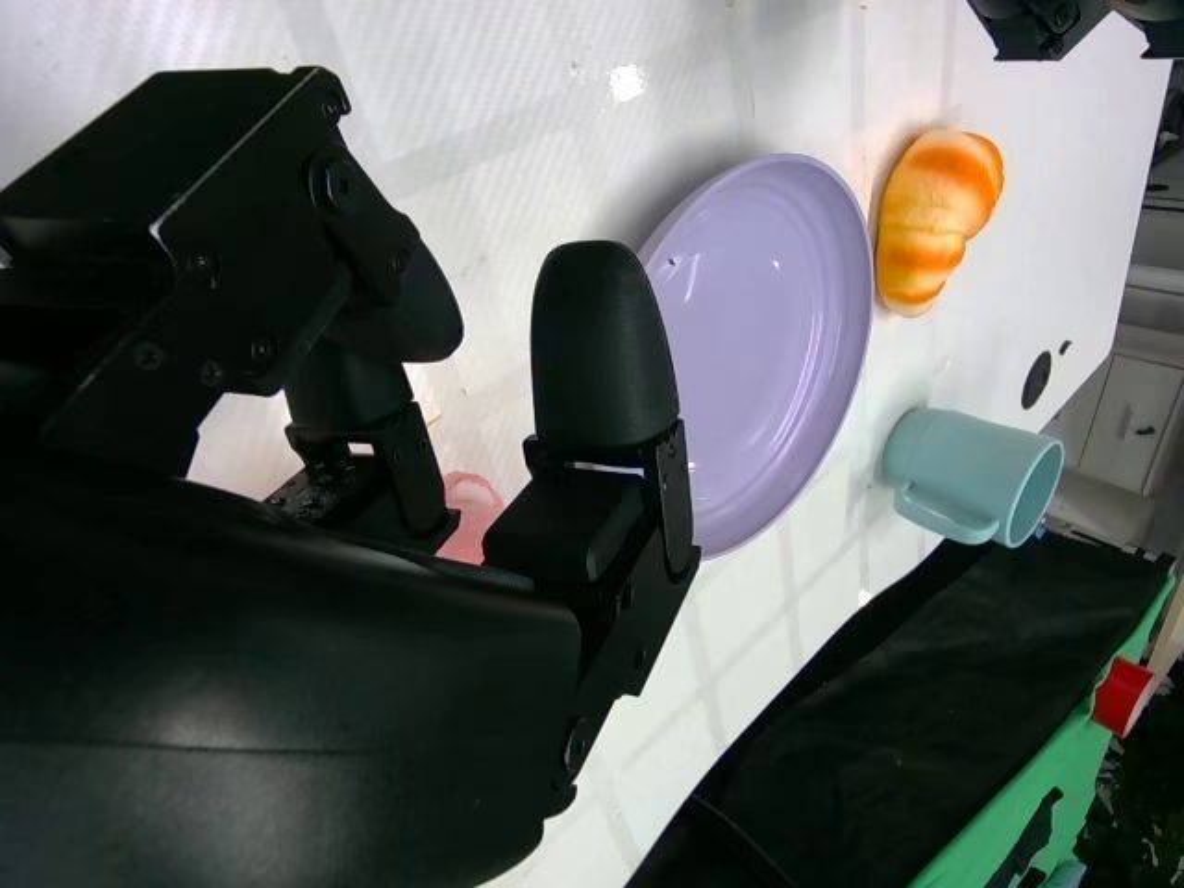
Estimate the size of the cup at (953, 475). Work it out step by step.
Actual size ≈ 11.3 cm
Edge pixels: (881, 456), (1049, 501)
Apparent size = √((1049 − 881)² + (501 − 456)²) = 174 px
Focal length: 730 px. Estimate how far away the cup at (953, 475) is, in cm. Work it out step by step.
Distance = focal length × actual size / apparent size = 730 × 11.3 / 174 = 47.4 cm
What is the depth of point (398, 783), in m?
0.072
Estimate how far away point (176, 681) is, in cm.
5.6
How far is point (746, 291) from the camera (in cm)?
35.5
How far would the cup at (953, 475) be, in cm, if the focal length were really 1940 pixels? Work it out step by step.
Distance = focal length × actual size / apparent size = 1940 × 11.3 / 174 = 126.0 cm
